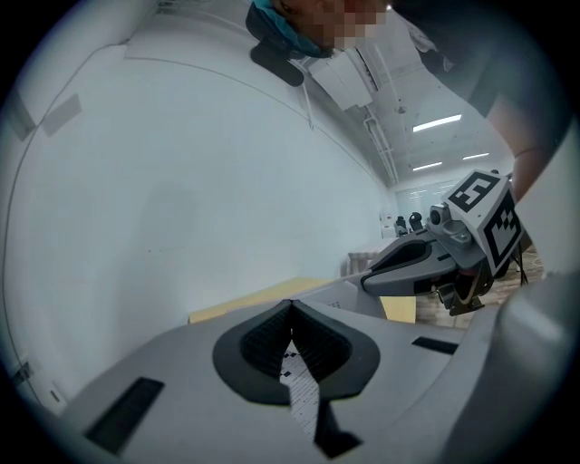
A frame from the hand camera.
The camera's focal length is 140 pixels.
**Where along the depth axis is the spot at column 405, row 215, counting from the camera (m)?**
4.672 meters.

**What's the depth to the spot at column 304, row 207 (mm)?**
942 millimeters.

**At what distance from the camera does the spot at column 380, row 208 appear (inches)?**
117.1 inches.

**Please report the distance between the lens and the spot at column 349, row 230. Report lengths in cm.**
142.7 centimeters.

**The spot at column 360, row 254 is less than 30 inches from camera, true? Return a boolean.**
False

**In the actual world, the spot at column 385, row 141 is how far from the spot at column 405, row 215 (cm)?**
383.0 centimeters.

